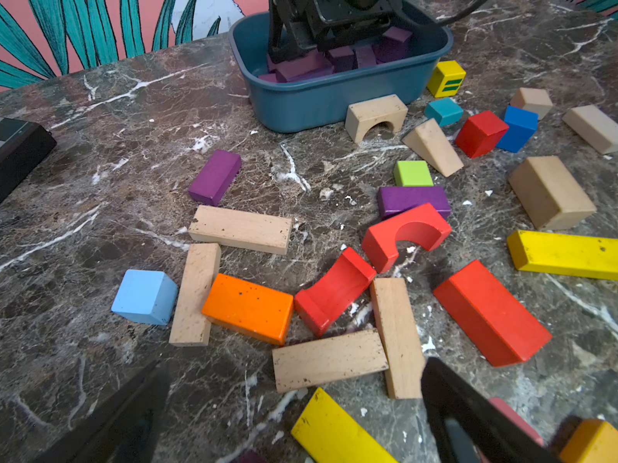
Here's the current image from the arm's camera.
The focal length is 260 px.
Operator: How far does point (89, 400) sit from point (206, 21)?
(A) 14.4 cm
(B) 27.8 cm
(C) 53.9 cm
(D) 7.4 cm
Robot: C
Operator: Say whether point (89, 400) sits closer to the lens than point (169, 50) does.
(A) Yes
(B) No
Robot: A
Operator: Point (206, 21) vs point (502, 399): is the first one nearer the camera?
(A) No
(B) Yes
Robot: A
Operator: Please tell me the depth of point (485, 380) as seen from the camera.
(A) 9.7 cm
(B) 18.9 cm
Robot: B
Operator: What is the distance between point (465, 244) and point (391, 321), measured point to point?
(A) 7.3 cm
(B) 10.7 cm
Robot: B
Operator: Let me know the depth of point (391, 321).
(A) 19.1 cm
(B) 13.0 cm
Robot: A
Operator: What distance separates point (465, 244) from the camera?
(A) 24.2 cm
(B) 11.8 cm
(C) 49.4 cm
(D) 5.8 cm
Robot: A
